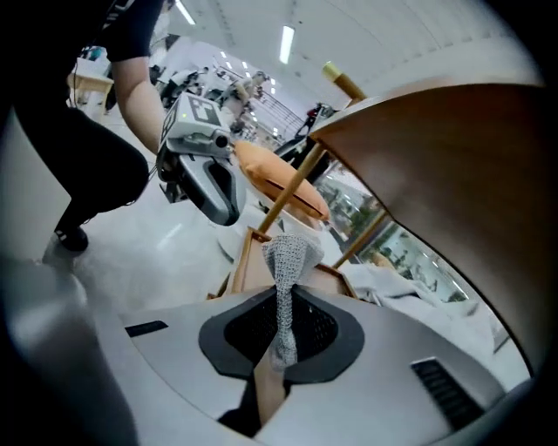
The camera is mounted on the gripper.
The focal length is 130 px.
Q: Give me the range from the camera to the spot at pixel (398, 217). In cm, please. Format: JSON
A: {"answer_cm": 23.4}
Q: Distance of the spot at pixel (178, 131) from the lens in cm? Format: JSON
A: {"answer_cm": 12.0}
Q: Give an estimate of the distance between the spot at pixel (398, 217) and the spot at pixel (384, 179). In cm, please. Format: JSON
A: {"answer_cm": 14.6}
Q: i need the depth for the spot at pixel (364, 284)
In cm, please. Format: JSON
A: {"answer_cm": 40.8}
